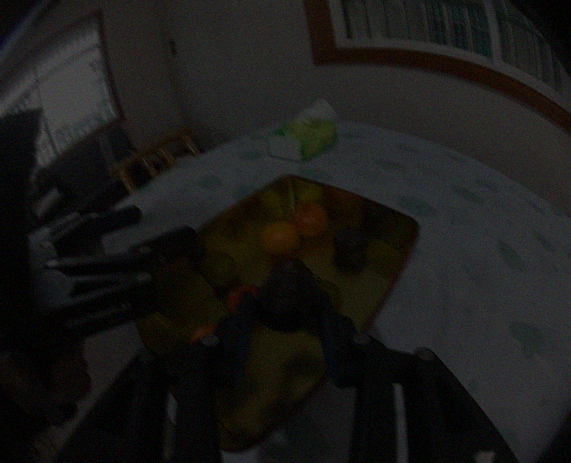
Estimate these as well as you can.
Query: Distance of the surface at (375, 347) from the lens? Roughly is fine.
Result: 7 cm.
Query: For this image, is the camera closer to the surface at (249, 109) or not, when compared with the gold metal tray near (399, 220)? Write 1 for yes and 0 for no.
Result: 0
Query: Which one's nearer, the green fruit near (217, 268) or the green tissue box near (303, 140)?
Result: The green fruit.
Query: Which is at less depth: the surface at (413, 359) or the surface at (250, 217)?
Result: The surface at (413, 359).
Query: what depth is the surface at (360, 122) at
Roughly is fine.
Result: 78 cm.
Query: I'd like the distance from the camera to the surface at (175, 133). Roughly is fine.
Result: 78 cm.
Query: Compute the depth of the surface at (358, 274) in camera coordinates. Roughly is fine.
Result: 21 cm.
